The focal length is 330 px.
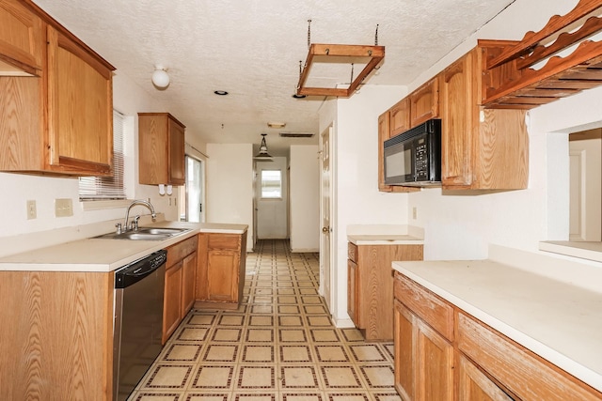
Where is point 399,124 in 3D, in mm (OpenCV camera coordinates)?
(776, -602, 2645)

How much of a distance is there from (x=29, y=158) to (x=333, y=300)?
104 inches

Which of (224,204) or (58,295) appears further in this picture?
(224,204)

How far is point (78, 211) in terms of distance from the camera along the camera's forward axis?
2.37 m

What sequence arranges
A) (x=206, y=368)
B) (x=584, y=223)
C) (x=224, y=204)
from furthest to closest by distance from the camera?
1. (x=224, y=204)
2. (x=206, y=368)
3. (x=584, y=223)

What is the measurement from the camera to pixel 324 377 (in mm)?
2279

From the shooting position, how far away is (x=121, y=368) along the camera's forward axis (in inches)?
71.3

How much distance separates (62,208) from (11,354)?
92cm

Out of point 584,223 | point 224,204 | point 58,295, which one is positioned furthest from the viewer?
point 224,204

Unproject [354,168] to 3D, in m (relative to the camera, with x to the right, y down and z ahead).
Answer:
(0.51, -0.30, 3.18)

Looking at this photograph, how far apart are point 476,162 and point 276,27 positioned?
1432 mm

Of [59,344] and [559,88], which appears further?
[59,344]

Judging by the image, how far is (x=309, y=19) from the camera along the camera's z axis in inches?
78.4

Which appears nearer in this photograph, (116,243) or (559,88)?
(559,88)

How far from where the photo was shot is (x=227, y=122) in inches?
192

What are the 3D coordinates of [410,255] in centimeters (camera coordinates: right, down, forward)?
(93, 47, 283)

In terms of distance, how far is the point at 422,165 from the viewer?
2035 millimetres

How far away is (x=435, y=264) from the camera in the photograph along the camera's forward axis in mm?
1852

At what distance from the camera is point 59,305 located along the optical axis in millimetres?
1633

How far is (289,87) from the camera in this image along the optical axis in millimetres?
3289

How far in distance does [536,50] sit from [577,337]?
114 centimetres

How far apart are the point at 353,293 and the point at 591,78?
7.20 feet

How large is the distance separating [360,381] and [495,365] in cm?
133
